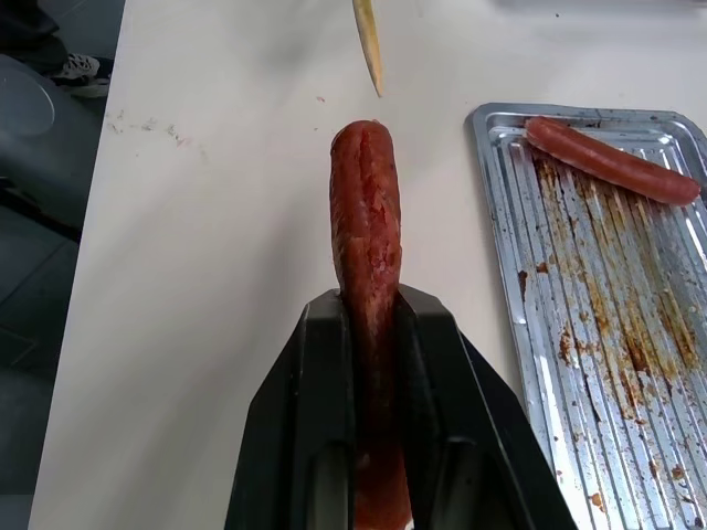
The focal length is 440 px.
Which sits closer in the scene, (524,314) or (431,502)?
(431,502)

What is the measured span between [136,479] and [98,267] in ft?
0.280

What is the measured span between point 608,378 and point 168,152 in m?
0.232

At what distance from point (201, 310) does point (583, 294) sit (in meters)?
0.179

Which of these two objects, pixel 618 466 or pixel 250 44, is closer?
pixel 618 466

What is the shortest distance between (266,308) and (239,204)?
0.052 m

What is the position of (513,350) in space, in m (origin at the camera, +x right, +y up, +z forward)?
(0.075, -0.039, 0.195)

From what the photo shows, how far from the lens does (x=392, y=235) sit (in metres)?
0.085

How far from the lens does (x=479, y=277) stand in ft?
0.689

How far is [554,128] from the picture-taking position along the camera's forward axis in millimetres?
225

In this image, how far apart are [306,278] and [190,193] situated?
0.223 ft

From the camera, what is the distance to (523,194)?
226mm

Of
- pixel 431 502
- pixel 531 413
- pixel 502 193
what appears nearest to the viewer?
pixel 431 502

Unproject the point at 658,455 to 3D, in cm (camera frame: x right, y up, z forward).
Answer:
(13.6, -8.4, 18.7)

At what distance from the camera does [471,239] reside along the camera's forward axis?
217mm

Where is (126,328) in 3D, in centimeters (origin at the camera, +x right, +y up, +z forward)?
(-8.9, -2.6, 17.5)

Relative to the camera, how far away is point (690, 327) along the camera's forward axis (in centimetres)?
21.2

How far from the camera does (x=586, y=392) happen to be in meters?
0.193

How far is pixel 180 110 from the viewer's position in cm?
22.0

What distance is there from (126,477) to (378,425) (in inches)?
4.97

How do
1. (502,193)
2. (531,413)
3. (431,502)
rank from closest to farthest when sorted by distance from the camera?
(431,502)
(531,413)
(502,193)

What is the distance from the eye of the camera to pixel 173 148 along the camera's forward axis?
0.212 meters
